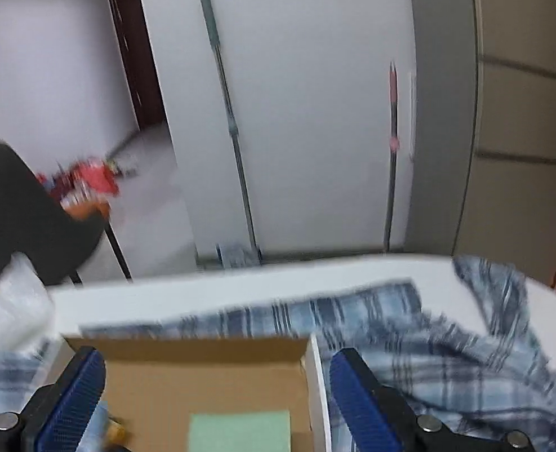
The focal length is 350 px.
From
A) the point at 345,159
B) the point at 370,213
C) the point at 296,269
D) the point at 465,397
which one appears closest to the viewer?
the point at 465,397

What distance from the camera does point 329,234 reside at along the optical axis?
149.1 cm

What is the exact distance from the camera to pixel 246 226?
147.1 centimetres

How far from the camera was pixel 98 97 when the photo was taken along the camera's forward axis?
292.2cm

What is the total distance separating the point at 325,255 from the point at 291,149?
0.51 meters

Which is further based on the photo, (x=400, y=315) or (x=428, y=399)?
(x=400, y=315)

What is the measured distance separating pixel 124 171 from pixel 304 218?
1.98m

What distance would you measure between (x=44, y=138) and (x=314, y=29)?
6.938ft

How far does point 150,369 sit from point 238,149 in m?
1.07

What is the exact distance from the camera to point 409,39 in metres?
1.07

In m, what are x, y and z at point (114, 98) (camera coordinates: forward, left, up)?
(3.246, 1.684, 1.413)

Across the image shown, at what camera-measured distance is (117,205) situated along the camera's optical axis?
2289mm

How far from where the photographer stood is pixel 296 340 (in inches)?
10.93

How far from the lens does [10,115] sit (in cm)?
170.8

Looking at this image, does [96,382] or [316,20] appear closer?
[96,382]

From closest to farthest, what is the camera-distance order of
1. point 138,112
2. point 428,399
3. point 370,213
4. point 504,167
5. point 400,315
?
point 428,399
point 400,315
point 504,167
point 370,213
point 138,112

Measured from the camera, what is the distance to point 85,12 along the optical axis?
2.56 meters

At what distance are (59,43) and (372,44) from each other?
2.57 metres

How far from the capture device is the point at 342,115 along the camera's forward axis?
1.23 m

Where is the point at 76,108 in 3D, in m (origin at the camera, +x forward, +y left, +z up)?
(2.537, 1.704, 1.084)

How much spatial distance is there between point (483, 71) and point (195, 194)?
44.85 inches

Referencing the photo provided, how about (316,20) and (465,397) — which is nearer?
(465,397)

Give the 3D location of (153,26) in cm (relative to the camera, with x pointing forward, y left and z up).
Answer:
(103.7, 40.6, 72.9)
